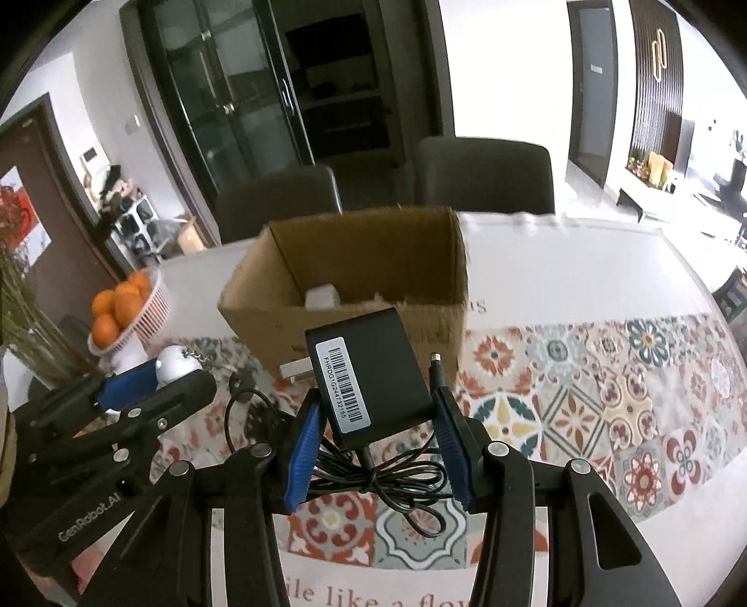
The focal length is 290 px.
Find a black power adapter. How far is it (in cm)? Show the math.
Location: (369, 369)
Opposite edges: (348, 320), (389, 436)
Apparent size = sqrt((389 - 348)^2 + (436 - 320)^2) = 123 px
True size ≈ 5.0 cm
Distance from the camera = focal length * true size / apparent size = 290 * 5.0 / 123 = 11.8 cm
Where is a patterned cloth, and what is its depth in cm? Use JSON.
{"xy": [607, 392], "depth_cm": 27.4}
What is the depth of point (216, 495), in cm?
6.1
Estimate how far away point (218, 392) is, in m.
0.374
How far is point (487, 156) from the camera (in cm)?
61.6
